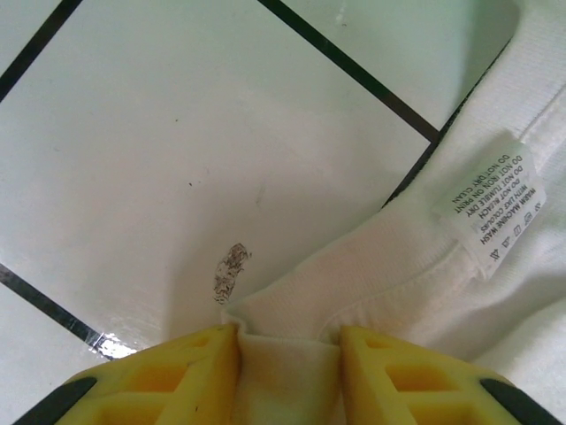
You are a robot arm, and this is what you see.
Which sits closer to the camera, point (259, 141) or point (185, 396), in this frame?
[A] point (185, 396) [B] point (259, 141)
[A]
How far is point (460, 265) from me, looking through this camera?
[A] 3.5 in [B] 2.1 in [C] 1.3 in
[A]
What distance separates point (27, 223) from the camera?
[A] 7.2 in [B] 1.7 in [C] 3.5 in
[C]
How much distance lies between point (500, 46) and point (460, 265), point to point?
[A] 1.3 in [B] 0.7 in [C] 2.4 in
[C]
